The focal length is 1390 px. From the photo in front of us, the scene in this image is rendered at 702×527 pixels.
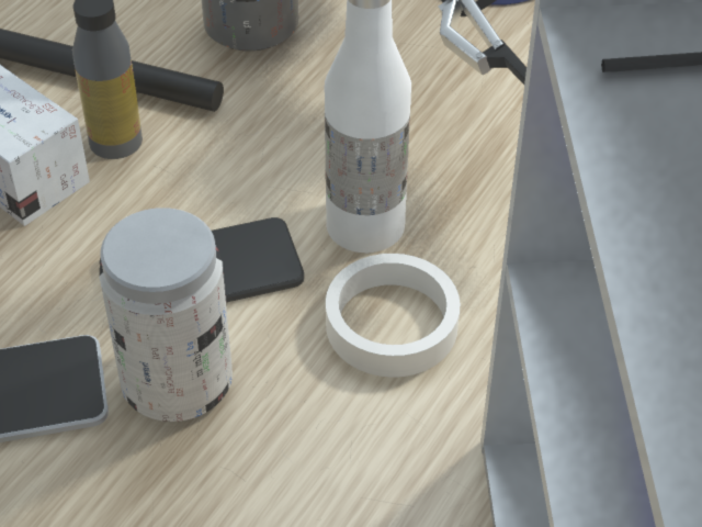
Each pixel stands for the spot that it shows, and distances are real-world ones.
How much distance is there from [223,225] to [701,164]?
21.16 inches

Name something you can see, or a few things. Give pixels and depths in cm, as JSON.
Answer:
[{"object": "jar", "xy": [167, 313], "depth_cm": 84.8}, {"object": "bottle", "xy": [105, 80], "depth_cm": 104.9}, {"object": "box", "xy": [0, 135], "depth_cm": 102.7}]

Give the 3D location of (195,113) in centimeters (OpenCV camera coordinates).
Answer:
(-12.8, -12.3, 114.5)

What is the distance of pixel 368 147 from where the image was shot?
3.155ft

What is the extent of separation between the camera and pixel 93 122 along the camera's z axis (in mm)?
1083

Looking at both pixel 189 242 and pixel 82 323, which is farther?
pixel 82 323

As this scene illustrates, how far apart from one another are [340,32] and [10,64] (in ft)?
0.939

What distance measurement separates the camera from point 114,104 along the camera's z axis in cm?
106.8

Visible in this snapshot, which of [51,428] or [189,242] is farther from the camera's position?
[51,428]

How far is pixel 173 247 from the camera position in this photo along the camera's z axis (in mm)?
858

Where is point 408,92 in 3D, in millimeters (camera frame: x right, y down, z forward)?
(39, -117, 951)

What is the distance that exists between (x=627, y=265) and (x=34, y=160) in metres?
0.599

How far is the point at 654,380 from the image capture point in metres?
0.504

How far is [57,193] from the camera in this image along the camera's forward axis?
3.502ft

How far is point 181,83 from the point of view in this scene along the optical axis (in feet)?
3.721

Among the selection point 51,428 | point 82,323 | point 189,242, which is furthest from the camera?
point 82,323

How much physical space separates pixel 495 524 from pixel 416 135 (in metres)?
0.371

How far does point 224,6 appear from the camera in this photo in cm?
116.2
